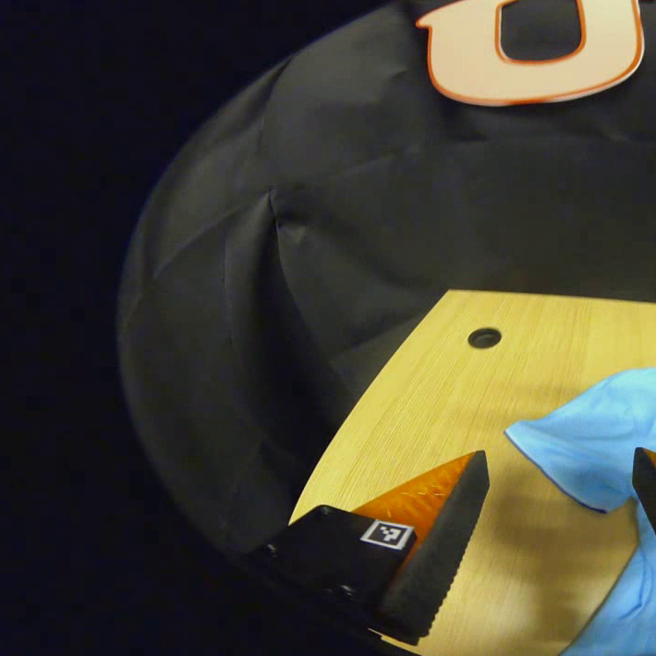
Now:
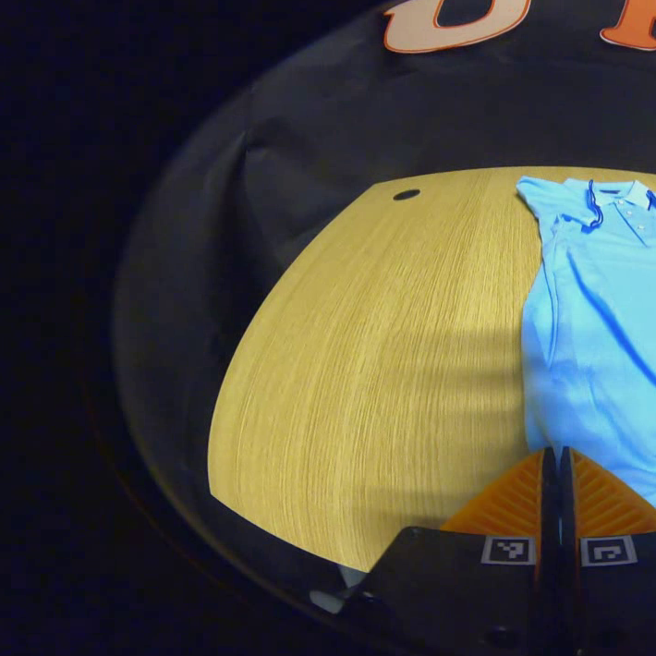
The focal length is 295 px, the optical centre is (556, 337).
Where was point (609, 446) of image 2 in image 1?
out of view
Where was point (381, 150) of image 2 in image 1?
[446, 252]
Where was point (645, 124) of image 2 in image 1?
out of view
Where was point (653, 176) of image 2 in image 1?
out of view
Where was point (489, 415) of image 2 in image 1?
out of view
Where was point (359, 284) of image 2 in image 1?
hidden
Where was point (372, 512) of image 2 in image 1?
out of view
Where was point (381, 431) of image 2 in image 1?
out of view
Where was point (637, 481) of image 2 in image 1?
out of view
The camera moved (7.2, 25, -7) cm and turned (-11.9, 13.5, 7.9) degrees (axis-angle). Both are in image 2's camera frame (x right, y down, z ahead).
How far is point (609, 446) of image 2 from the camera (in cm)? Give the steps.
Match in image 1: out of view, so can't triangulate
Estimated depth ~ 19.1 cm
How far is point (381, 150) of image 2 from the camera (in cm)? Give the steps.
Match in image 1: (446, 252)
Lens distortion: too large to triangulate
Estimated depth ~ 43.5 cm
